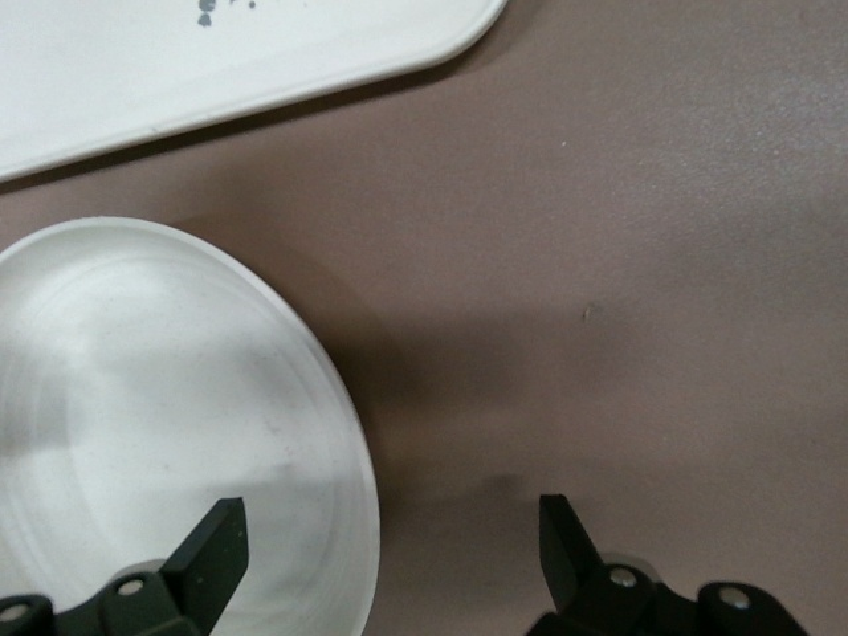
Input: Determine the axial distance between the fingertips and the plate at <166, 387>. Give it in mm. Roughly is fine.
Output: 40 mm ahead.
Input: how much left or right till im lined up with the plate at <166, 387>
Give it in mm. Roughly is fine.
Output: Approximately 91 mm left.
Input: Give the vertical distance between the gripper's pointing direction and the plate at <166, 387> in the hand-mounted camera view. Give it in mm. Roughly is fine.
Output: 29 mm up in the tool frame.
